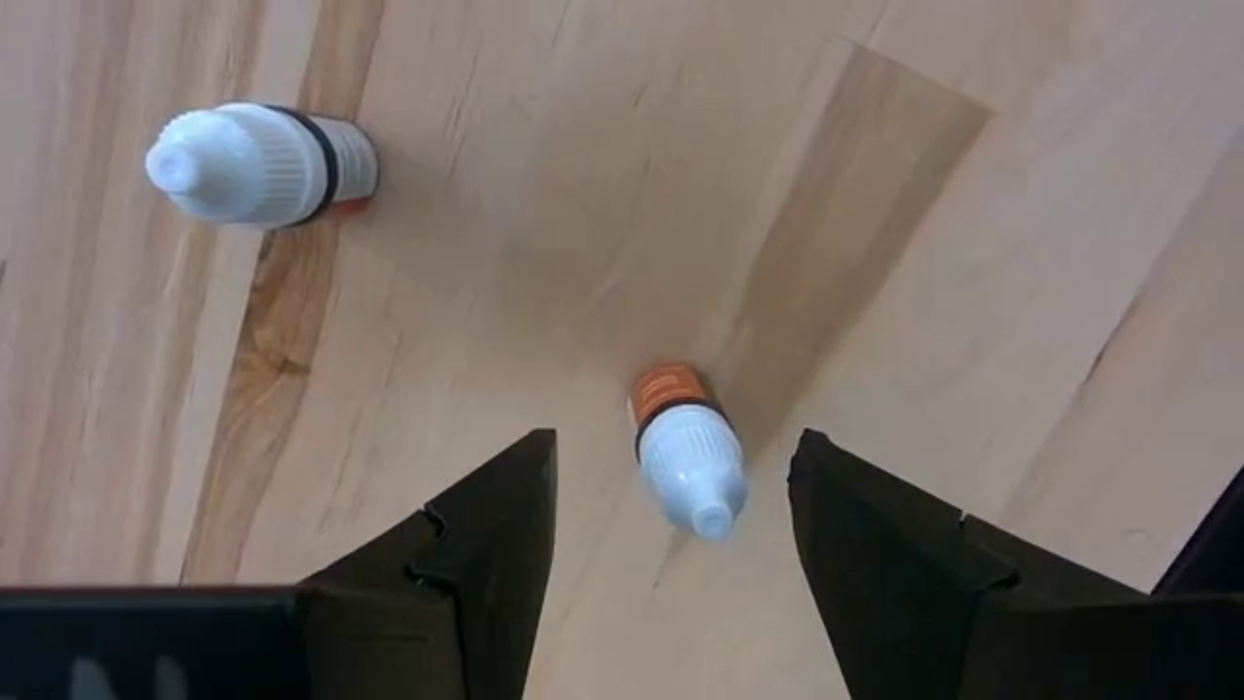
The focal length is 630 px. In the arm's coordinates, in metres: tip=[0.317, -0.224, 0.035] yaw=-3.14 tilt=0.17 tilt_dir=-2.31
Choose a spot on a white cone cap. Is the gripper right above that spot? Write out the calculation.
White cone cap: pixel (685, 448)
Where the gripper would land: (685, 465)
Error right in the image ≈ -0.001 m
Error up in the image ≈ 0.004 m
Image right, in the arm's axes = (cos(yaw), sin(yaw)) = (cos(-3.14), sin(-3.14)) = (-1.000, -0.002)
Image up, in the arm's axes = (-sin(yaw), cos(yaw)) = (0.002, -1.000)
Move = error right × image right + error up × image up = -0.001 × (-1.000, -0.002) + 0.004 × (0.002, -1.000) = (0.001, -0.004) m
Target = tip + move = (0.317, -0.224) + (0.001, -0.004) = (0.318, -0.228) m
Distance to move = √(0.001² + (-0.004)²) = 0.004 m
Lined up (within 0.02 m)? 0.004 < 0.02, so yes
